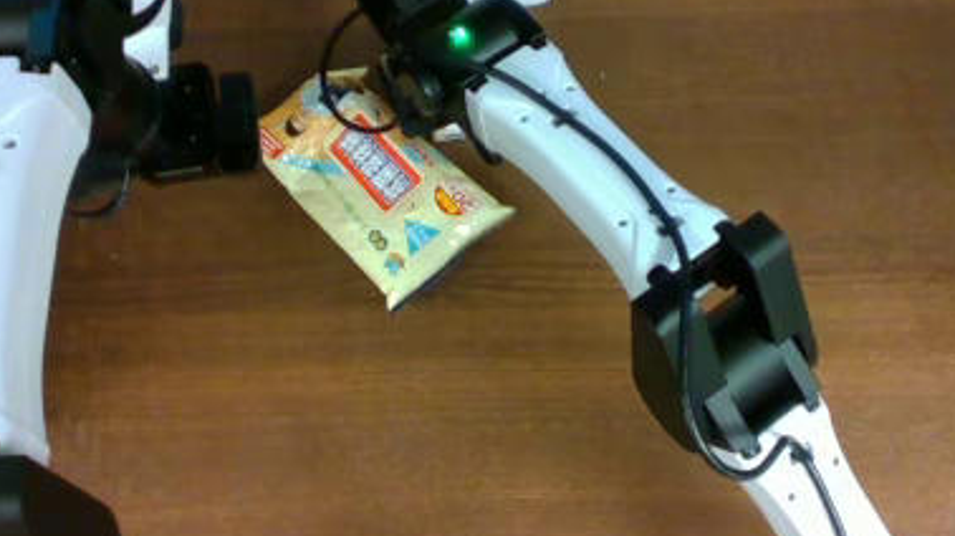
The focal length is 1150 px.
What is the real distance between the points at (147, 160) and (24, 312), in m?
0.222
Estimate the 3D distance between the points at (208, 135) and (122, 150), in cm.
5.6
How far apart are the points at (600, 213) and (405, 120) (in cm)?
29.1
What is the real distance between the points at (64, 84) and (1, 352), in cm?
12.8
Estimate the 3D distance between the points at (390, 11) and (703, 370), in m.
0.329
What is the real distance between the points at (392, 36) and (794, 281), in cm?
32.4
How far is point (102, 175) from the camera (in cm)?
69.0
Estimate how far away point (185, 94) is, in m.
0.699
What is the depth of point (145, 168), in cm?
69.1
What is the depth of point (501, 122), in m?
0.683
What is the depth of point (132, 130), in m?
0.642
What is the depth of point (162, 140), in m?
0.682
